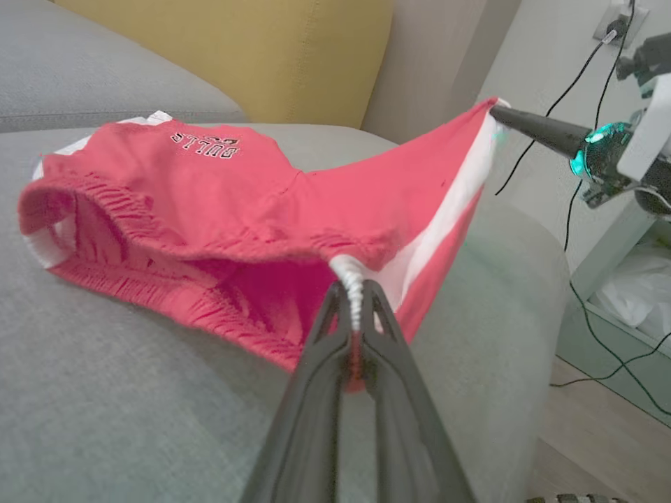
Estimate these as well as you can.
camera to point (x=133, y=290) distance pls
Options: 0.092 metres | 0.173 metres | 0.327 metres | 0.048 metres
0.173 metres

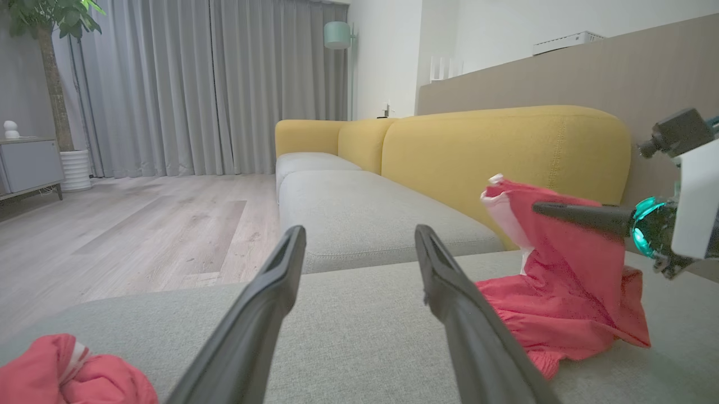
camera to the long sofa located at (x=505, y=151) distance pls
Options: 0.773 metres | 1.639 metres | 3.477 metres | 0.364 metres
0.773 metres

